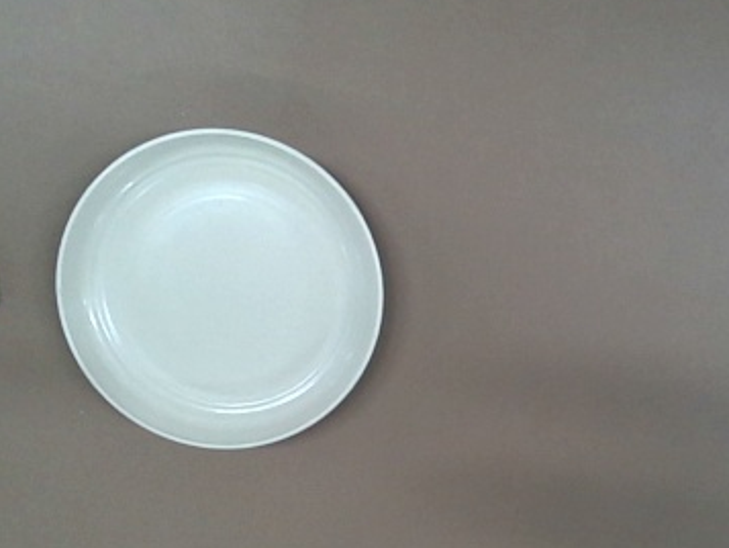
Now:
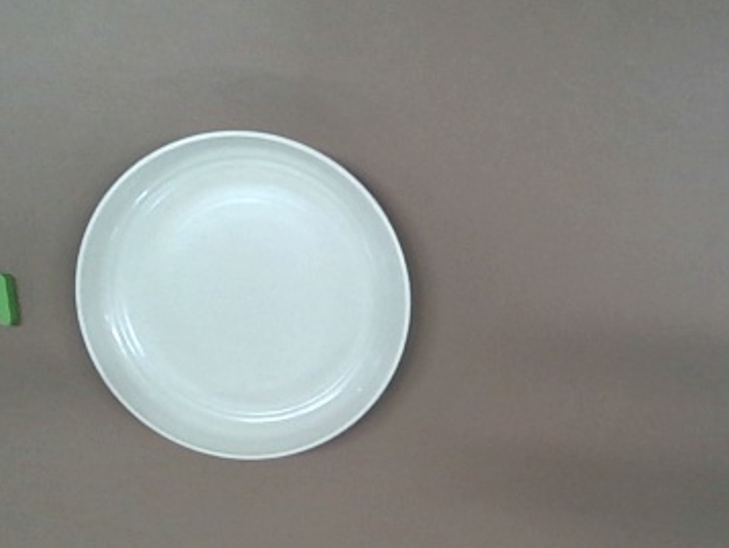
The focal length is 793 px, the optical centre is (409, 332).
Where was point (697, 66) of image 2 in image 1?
[663, 93]
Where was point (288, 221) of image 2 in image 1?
[269, 219]
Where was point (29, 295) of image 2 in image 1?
[9, 278]
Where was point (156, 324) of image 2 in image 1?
[133, 312]
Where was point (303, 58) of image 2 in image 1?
[291, 63]
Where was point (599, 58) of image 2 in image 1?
[572, 80]
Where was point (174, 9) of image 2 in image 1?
[168, 8]
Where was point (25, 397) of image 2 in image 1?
out of view
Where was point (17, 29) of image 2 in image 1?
[12, 18]
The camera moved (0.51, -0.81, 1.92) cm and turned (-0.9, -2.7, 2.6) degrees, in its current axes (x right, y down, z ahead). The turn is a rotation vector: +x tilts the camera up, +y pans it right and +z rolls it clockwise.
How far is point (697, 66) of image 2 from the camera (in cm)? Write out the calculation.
In image 1: (663, 93)
Lens distortion: small
Corrected for the turn = (663, 93) rotated by (0.9, 2.7, -2.6) degrees = (695, 63)
Shift in y = 63 - 66 = -3 px, too small to triangulate
Estimated depth ≈ 46.3 cm
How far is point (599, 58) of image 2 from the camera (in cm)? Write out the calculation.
In image 1: (572, 80)
Lens distortion: small
Corrected for the turn = (572, 80) rotated by (0.9, 2.7, -2.6) degrees = (600, 55)
Shift in y = 55 - 58 = -3 px, too small to triangulate
Estimated depth ≈ 46.2 cm
